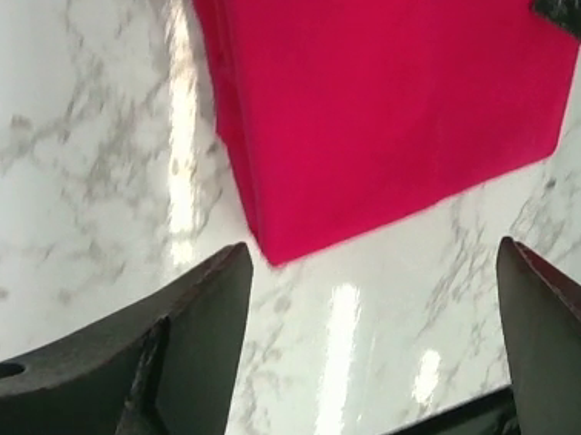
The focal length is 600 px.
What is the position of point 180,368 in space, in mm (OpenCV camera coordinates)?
(-17, 23, 99)

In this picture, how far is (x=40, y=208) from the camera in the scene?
1.019ft

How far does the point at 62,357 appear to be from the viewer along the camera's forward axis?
0.084m

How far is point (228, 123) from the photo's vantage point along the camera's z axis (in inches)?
12.46

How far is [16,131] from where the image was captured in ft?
0.947

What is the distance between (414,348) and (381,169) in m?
0.207

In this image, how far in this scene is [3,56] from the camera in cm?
27.1

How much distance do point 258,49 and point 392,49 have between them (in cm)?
7.7

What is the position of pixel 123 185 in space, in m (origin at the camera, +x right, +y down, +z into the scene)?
(-0.084, -0.017, 0.322)

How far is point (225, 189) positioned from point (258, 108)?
6.9 cm

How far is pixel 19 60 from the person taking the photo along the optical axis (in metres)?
0.275

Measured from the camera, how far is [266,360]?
427 mm

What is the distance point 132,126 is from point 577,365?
26.4 cm

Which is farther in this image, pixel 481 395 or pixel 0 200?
pixel 481 395

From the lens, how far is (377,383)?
496mm

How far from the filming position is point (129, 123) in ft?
1.012

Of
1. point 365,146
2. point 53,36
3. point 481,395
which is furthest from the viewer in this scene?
point 481,395

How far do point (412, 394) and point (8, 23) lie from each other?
417 mm

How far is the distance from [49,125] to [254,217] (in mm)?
111

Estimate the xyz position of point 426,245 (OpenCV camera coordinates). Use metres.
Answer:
(0.102, 0.021, 0.445)

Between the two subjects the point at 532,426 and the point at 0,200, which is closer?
the point at 532,426

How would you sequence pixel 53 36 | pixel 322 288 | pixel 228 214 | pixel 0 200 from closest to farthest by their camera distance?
1. pixel 53 36
2. pixel 0 200
3. pixel 228 214
4. pixel 322 288

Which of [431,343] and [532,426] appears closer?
[532,426]
